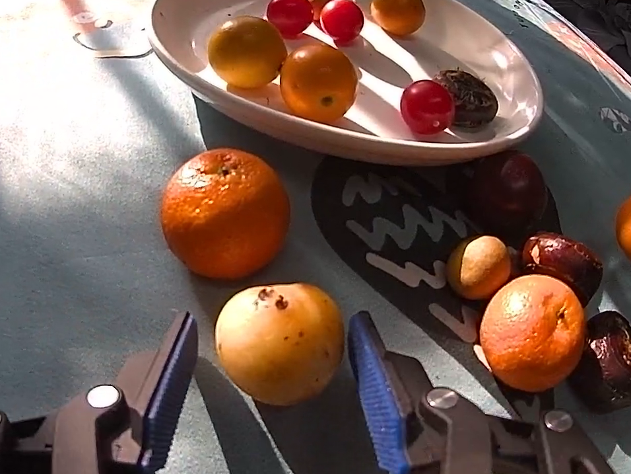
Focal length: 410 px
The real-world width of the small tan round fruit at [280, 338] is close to 36 millimetres.
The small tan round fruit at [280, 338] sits 102 millimetres from the camera.
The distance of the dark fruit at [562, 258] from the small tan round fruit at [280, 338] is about 117 millimetres.
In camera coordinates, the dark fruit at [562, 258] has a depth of 130 millimetres.
